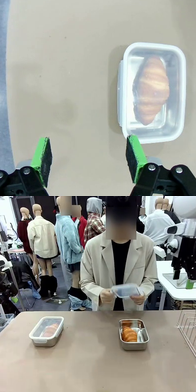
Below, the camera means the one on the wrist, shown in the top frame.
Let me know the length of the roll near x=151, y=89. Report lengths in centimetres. around 13.6 cm
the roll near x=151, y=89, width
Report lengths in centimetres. 7.9 cm
